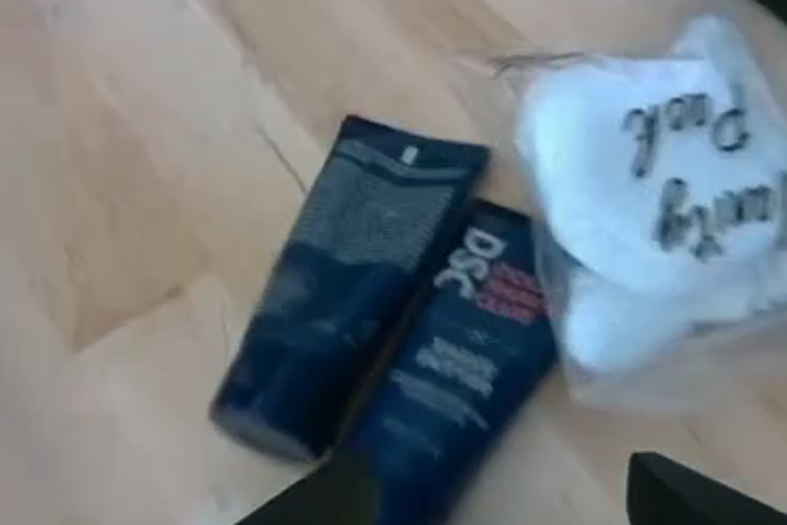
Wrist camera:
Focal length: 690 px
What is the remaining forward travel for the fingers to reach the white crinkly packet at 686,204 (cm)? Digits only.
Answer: 6.8
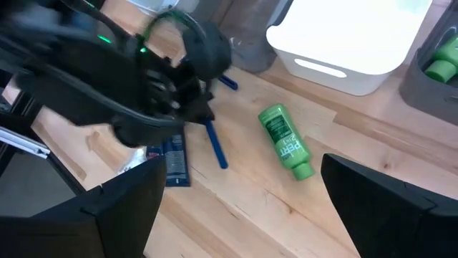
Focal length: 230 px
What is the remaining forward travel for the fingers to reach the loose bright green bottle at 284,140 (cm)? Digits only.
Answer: 16.7
